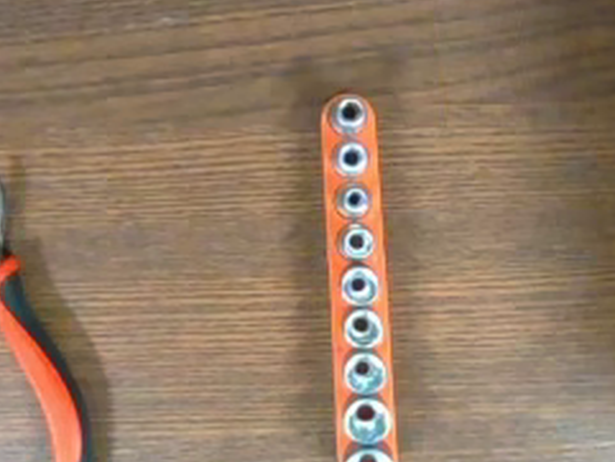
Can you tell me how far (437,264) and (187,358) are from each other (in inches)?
3.34

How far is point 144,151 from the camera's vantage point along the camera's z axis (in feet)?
0.86

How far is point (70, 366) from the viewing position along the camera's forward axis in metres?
0.26

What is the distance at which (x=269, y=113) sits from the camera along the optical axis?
26.2cm

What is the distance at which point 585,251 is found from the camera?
261mm

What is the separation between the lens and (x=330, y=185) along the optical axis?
249 millimetres

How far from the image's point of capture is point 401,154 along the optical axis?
0.26 metres

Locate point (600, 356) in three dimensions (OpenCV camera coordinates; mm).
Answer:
(92, 39, 262)

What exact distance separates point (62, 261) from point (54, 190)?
0.02 m

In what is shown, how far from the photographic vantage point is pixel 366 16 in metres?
0.26

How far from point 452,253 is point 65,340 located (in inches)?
5.00

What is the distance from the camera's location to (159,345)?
0.865ft

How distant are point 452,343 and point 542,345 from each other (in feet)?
0.09

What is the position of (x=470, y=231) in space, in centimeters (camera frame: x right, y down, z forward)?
(5.1, 0.0, 26.2)

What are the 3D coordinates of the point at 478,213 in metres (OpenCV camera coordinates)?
(0.053, -0.005, 0.261)

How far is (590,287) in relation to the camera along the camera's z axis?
0.26m

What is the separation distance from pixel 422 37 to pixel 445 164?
0.04 meters

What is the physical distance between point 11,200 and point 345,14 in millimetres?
121
